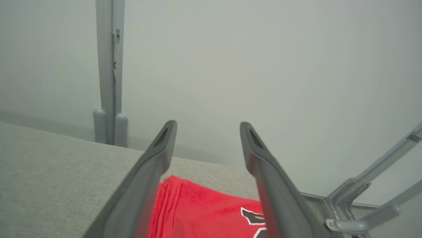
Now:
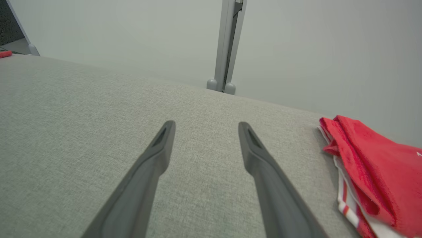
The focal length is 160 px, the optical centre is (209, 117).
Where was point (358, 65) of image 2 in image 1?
[234, 103]
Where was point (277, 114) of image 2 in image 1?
[117, 173]
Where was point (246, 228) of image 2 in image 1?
out of view
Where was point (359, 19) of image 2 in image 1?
[228, 65]
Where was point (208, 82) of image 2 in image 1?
[94, 112]
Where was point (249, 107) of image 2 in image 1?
[85, 167]
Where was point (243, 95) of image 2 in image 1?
[138, 126]
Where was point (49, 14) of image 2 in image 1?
out of view
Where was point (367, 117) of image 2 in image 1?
hidden
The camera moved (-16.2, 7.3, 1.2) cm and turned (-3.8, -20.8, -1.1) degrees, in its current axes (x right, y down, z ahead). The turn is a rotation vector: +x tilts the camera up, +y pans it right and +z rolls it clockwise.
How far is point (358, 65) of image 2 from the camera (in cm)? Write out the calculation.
In image 1: (234, 103)
Lens distortion: too large to triangulate
Estimated depth ~ 43.2 cm
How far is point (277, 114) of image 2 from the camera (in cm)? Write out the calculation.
In image 1: (117, 173)
Lens distortion: small
With the camera's turn undone = (117, 173) rotated by (3.8, 20.8, 1.1) degrees = (184, 154)
Parallax in x = 184 - 277 = -93 px
Pixels from centre = 184 - 209 = -25 px
Depth = (focal length * move right - pixels from centre * move ahead) / parallax = (160 * (-16.2) - (-25) * 1.2) / (-93) = (-2592 - (-30)) / (-93) = -2562 / (-93) = 27.5 cm
